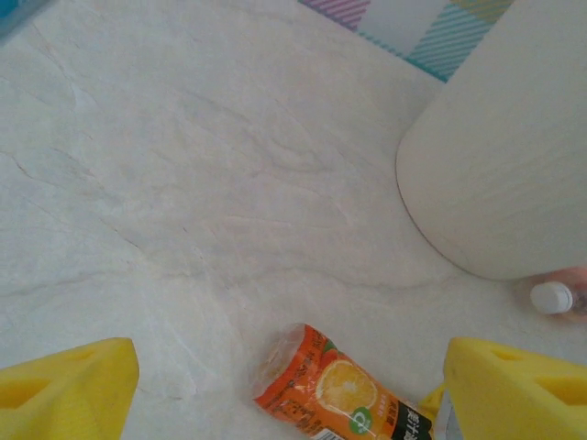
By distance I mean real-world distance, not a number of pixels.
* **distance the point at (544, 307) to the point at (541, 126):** 20.5 centimeters
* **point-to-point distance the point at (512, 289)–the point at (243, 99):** 35.8 centimeters
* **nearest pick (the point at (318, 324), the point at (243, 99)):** The point at (318, 324)
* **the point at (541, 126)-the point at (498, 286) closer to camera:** The point at (541, 126)
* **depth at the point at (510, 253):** 32.7 centimeters
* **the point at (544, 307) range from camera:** 35.4 centimeters
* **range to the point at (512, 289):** 39.1 centimeters
